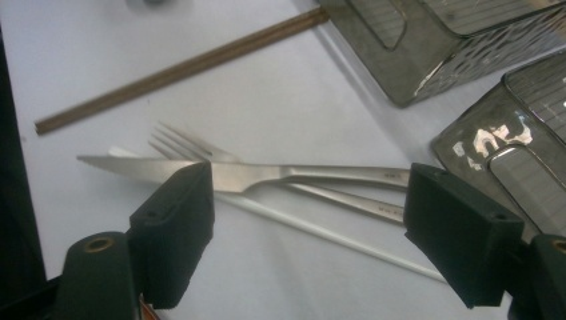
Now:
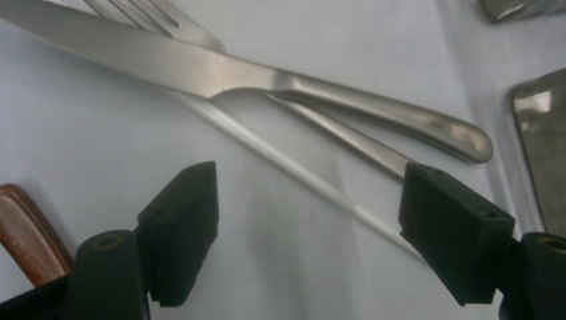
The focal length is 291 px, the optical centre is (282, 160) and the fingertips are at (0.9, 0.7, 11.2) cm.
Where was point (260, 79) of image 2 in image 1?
[271, 173]
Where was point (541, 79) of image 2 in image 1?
[445, 132]
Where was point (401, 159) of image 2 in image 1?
[375, 203]
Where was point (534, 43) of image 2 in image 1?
[433, 112]
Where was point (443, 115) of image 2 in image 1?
[391, 168]
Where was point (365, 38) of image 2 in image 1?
[327, 135]
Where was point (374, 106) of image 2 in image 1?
[346, 173]
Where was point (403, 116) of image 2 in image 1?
[366, 175]
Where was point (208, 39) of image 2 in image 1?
[231, 158]
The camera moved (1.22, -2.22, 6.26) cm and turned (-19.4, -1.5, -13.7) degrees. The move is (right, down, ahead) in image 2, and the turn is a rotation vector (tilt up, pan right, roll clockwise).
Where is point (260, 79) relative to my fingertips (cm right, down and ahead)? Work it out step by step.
Match in image 1: (271, 173)
Lens distortion: small
With the camera's turn undone = (271, 173) rotated by (19.4, 1.5, 13.7) degrees = (288, 71)
Parallax in x = 288 − 260 = 28 px
Pixels from centre = 288 − 282 = 6 px
Depth = (focal length × move right − pixels from centre × move ahead) / parallax = (291 × 1.22 − 6 × 6.26) / 28 = (355.02 − 37.56) / 28 = 317.46 / 28 = 11.3 cm
Right of the camera = (x − centre x) × depth / focal length = (260 − 282) × 11.3 / 291 = -0.9 cm
Down from the camera = (y − centre y) × depth / focal length = (79 − 160) × 11.3 / 291 = -3.1 cm
From the fingertips = (right, down, depth) − fingertips = (-0.9, -3.1, 11.3) − (0.9, 0.7, 11.2) = (-1.8, -3.8, 0.1) cm
If I closed now, would that point be between the fingertips? no
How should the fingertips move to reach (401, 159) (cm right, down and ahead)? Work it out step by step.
Match in image 1: (375, 203)
Lens distortion: small
With the camera's turn undone = (375, 203) rotated by (19.4, 1.5, 13.7) degrees = (382, 126)
Parallax in y = 126 − 159 = -33 px
Pixels from centre = 126 − 160 = -34 px
Depth = (focal length × move down − pixels from centre × move ahead) / parallax = (291 × (-2.22) − (-34) × 6.26) / (-33) = (-646.02 − (-212.84)) / (-33) = -433.18 / (-33) = 13.1 cm
Right of the camera = (x − centre x) × depth / focal length = (401 − 282) × 13.1 / 291 = 5.4 cm
Down from the camera = (y − centre y) × depth / focal length = (159 − 160) × 13.1 / 291 = 0.0 cm
From the fingertips = (right, down, depth) − fingertips = (5.4, 0.0, 13.1) − (0.9, 0.7, 11.2) = (4.5, -0.7, 1.9) cm
If I closed now, would that point be between the fingertips? no
